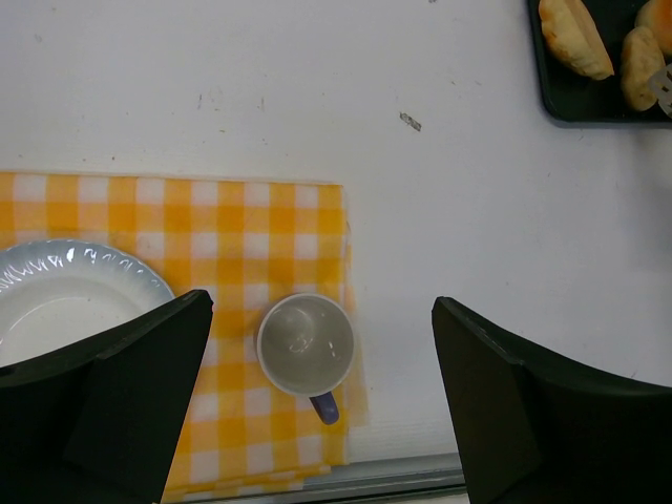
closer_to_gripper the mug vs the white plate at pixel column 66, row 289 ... The mug
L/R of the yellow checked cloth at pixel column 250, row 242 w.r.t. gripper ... Left
